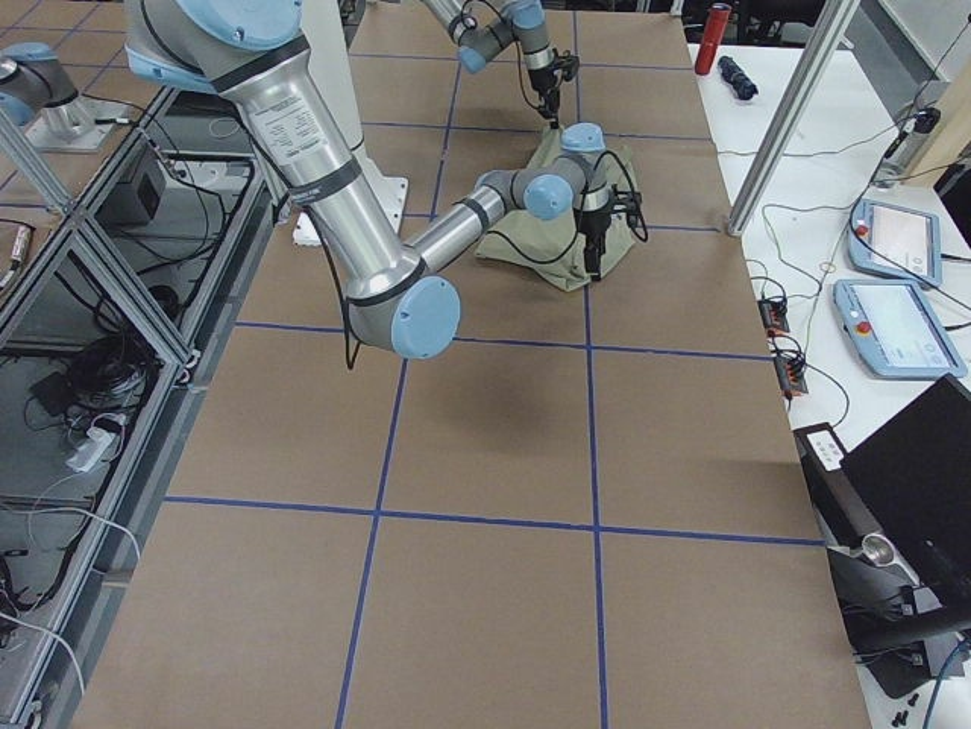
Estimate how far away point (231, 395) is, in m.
1.163
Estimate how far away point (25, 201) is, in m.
1.550
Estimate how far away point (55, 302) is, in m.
2.260
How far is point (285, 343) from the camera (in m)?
1.245
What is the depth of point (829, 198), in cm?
169.9
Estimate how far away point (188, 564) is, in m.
0.974
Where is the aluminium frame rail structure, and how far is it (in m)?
(114, 296), 1.764 m
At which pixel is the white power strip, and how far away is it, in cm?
(88, 453), 185.7 cm
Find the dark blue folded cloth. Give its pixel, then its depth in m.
(738, 78), 2.028 m
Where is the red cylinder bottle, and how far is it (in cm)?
(716, 25), 195.2 cm
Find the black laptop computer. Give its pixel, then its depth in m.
(908, 483), 0.890 m
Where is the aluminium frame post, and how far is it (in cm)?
(833, 26), 101.7 cm
